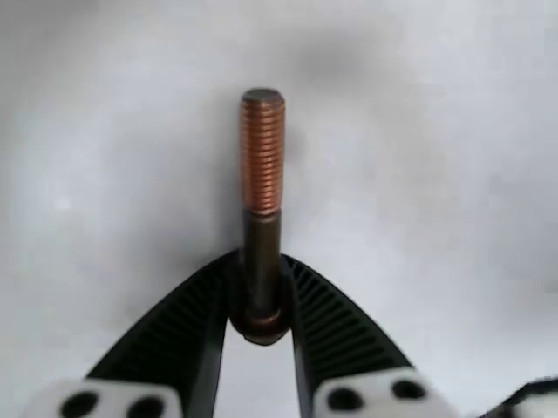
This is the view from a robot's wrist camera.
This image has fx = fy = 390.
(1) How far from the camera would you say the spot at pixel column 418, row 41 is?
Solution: 100 millimeters
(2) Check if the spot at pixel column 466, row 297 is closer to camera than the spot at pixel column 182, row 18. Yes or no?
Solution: No
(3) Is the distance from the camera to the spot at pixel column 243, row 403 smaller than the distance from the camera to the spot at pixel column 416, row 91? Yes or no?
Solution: No
